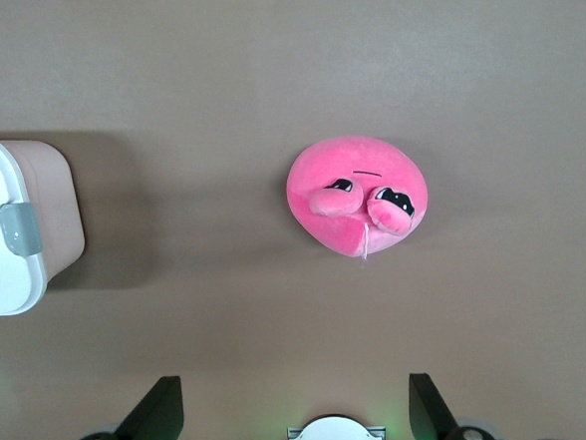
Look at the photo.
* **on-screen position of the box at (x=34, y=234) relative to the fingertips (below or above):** Above
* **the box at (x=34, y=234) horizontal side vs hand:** Left
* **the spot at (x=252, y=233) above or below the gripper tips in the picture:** Above
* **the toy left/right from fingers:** Right: 2.0 in
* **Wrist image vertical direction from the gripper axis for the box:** Up
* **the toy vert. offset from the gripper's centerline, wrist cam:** Up: 3.1 in
